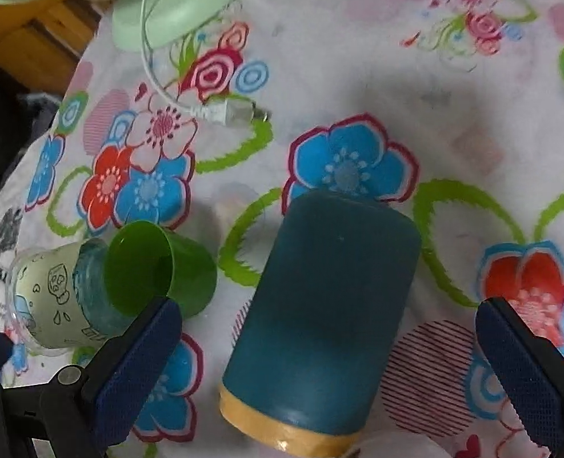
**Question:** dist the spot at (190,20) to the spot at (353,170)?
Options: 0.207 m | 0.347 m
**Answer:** 0.207 m

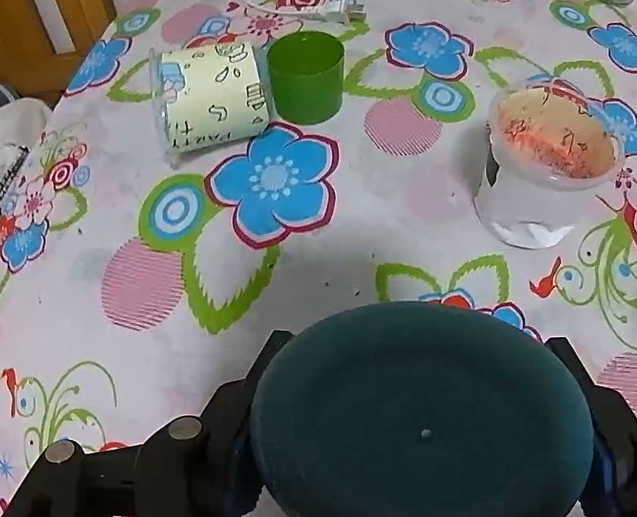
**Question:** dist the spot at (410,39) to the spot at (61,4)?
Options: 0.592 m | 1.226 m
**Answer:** 0.592 m

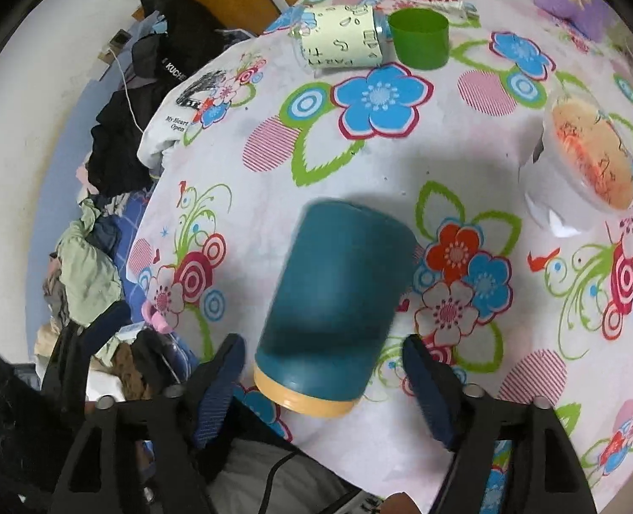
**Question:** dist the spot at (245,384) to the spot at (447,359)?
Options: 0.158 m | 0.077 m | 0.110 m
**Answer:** 0.158 m

